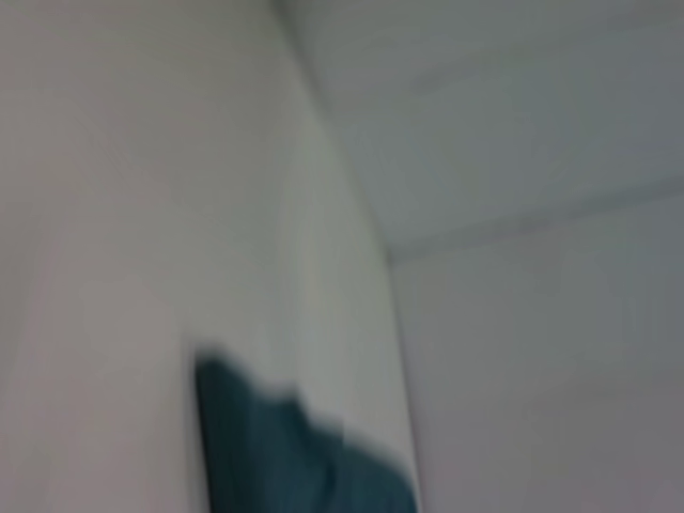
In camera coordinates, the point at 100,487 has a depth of 25.1 centimetres.
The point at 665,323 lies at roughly 100.3 centimetres from the camera.
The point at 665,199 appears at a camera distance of 113.2 centimetres.
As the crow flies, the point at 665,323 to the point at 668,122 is 34.5 centimetres.
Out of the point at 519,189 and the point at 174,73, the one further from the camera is the point at 519,189.
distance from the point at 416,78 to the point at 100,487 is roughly 87.1 centimetres
